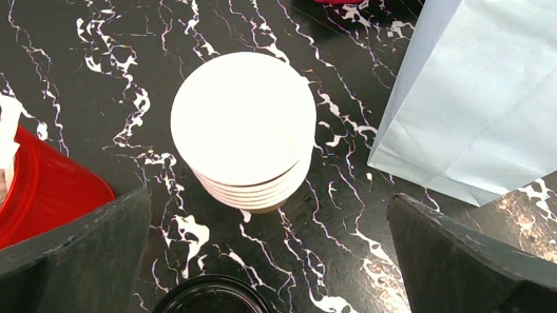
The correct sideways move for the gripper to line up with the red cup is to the left.
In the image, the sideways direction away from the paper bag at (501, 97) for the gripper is left.
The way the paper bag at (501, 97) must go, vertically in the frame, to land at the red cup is down.
